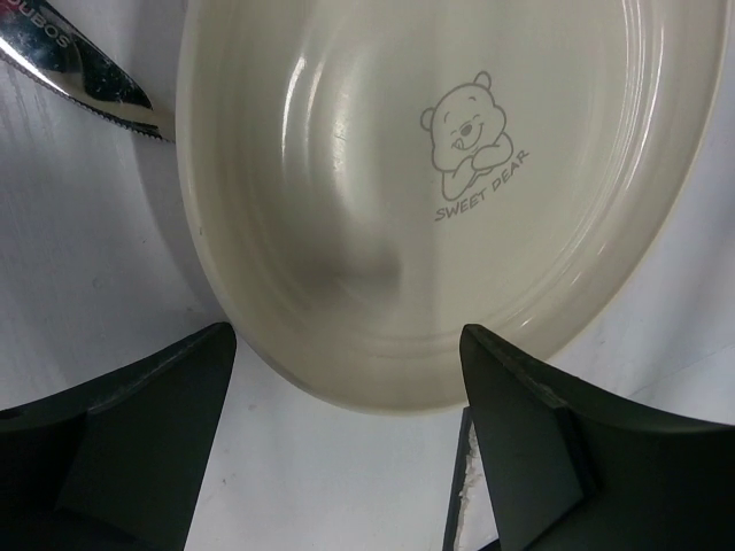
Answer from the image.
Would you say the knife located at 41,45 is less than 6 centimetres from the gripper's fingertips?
no

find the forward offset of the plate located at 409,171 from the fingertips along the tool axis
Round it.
Approx. 2 inches.

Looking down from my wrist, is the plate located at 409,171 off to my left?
no

